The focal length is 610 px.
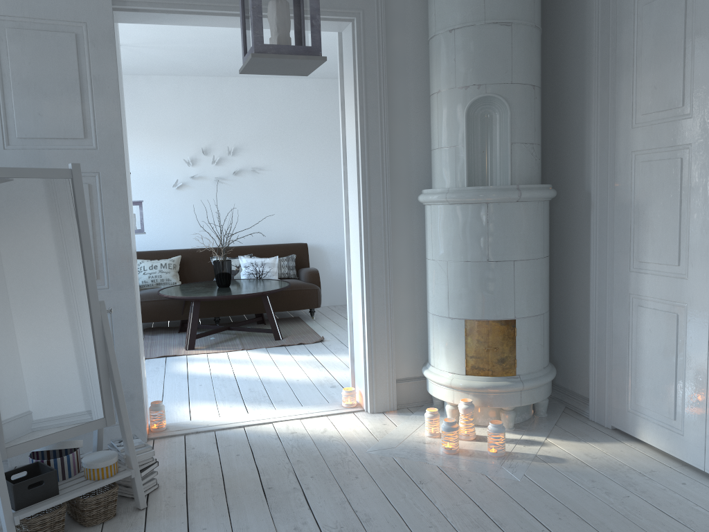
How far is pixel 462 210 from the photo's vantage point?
3.28 metres

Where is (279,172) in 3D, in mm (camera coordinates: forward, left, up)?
(7459, 913, 1268)

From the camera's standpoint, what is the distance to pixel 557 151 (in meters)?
3.75

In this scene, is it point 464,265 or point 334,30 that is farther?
point 334,30

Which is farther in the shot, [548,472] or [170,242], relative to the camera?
[170,242]

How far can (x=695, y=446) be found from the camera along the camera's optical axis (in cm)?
281

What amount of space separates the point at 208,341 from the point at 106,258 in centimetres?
285

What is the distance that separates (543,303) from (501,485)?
3.58 feet

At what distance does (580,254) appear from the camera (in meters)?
3.61

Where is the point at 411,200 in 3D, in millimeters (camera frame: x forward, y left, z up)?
(3750, -349, 469)

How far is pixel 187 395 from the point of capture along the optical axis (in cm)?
428

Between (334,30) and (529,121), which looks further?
(334,30)

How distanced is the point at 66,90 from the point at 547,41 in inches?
109

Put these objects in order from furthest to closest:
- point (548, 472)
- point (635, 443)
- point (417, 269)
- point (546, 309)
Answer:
1. point (417, 269)
2. point (546, 309)
3. point (635, 443)
4. point (548, 472)

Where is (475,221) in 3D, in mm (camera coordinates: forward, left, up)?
(3262, -642, 297)

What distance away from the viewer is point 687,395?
112 inches

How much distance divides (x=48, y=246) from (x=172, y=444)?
1.39 metres

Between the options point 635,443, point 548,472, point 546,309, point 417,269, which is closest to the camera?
point 548,472

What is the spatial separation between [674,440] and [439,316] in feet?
4.28

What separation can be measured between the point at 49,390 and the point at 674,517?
2.55 meters

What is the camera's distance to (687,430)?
2.85 metres

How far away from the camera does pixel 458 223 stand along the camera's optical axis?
331 centimetres

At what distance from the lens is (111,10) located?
3102 millimetres
